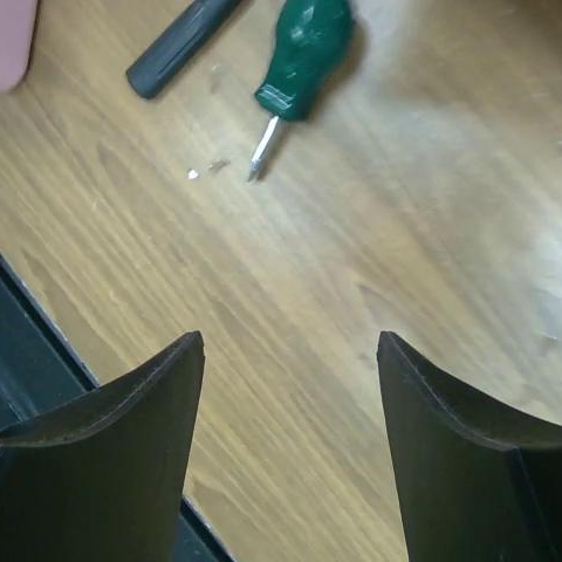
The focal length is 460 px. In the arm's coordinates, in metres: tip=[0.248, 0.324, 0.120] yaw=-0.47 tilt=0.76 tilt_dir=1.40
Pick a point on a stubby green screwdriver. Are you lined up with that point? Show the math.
Stubby green screwdriver: pixel (314, 28)
Going straight down, the gripper lands at: (348, 292)
Error right in the image ~ -0.009 m
Error up in the image ~ 0.122 m
Image right, in the arm's axes = (cos(yaw), sin(yaw)) = (cos(-0.47), sin(-0.47)) = (0.892, -0.453)
Image up, in the arm's axes = (-sin(yaw), cos(yaw)) = (0.453, 0.892)
Move = error right * image right + error up * image up = -0.009 * (0.892, -0.453) + 0.122 * (0.453, 0.892) = (0.047, 0.113) m
Target = tip + move = (0.248, 0.324) + (0.047, 0.113) = (0.295, 0.437) m
Length of the move = sqrt(0.047**2 + 0.113**2) = 0.122 m
Lined up (within 0.02 m)? 0.122 >= 0.02, so no
